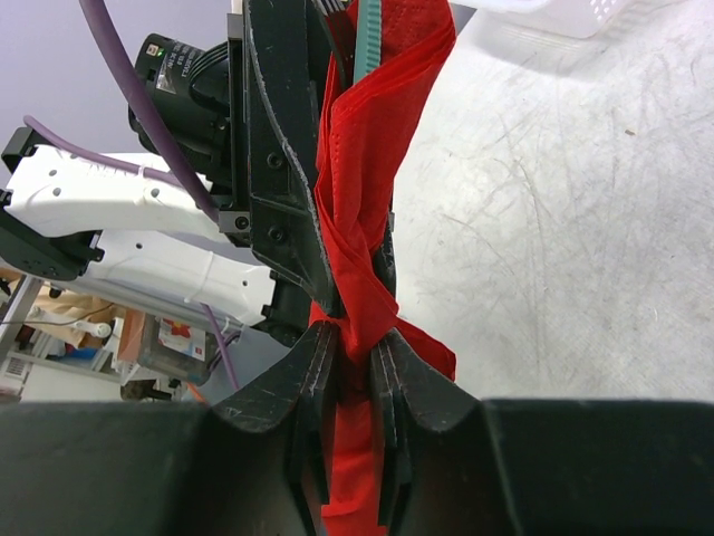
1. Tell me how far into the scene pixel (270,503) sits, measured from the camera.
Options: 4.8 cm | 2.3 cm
4.8 cm
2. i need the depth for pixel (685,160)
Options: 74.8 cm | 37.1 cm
37.1 cm
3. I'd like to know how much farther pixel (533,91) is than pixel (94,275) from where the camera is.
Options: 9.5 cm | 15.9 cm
9.5 cm
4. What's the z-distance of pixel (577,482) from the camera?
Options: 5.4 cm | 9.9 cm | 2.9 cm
2.9 cm
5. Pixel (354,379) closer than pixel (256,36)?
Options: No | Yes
Yes
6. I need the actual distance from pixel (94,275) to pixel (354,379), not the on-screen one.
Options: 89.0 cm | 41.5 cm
41.5 cm
